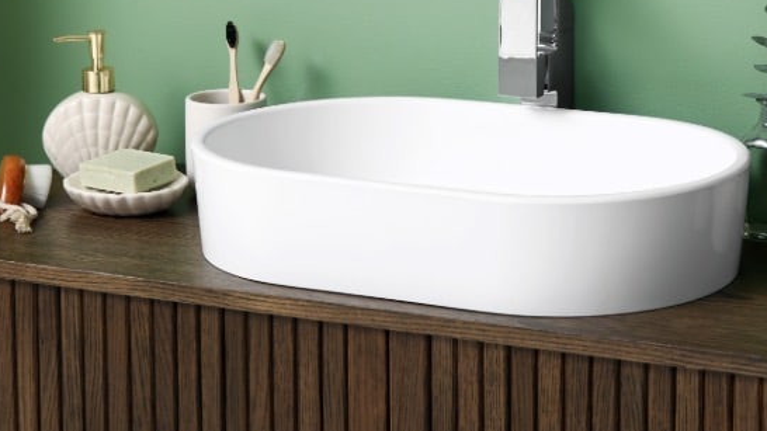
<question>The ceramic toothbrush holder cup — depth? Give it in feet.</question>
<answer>8 feet.</answer>
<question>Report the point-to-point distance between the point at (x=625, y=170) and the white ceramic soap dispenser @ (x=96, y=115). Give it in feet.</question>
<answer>2 feet.</answer>
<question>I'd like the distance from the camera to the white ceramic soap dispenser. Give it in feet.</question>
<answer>8 feet.</answer>
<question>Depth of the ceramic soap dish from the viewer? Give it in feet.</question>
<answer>8 feet.</answer>
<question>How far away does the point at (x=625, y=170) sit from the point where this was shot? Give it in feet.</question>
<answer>8 feet.</answer>
